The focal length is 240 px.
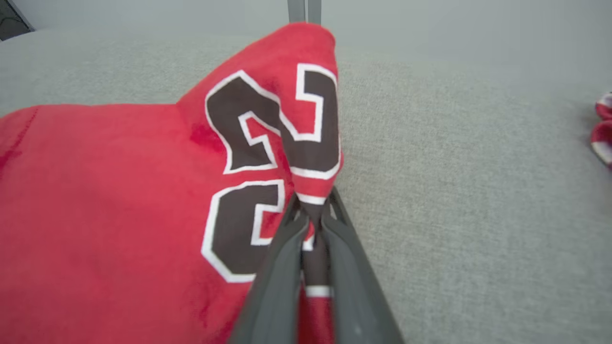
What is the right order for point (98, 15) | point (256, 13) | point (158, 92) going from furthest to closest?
point (98, 15)
point (256, 13)
point (158, 92)

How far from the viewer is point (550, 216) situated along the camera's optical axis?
0.135m

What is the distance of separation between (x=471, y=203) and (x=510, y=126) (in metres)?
0.095

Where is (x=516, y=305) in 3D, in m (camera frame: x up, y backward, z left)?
(-0.065, -0.108, -0.102)

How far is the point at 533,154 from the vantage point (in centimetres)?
16.6

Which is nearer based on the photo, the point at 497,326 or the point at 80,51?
the point at 497,326

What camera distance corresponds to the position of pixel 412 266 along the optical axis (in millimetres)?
120

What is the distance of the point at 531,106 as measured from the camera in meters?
0.203

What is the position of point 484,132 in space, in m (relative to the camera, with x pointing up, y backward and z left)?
(0.029, -0.180, -0.139)

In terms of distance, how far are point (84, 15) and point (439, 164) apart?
1.073m

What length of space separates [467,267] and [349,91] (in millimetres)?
159

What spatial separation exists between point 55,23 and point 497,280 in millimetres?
1273

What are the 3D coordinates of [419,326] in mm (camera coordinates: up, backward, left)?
(-71, -105, -52)

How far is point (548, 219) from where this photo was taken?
134 mm

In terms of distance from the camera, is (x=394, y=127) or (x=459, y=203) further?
(x=394, y=127)

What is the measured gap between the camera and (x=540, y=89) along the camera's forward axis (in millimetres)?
222

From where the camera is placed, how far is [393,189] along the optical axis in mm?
146

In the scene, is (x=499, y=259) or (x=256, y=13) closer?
(x=499, y=259)

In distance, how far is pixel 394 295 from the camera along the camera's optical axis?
0.368 feet

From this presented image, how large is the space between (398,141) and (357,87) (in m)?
0.074

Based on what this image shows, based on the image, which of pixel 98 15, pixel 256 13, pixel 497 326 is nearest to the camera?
pixel 497 326

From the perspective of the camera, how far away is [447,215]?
0.136m

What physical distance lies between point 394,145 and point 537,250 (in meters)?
0.100
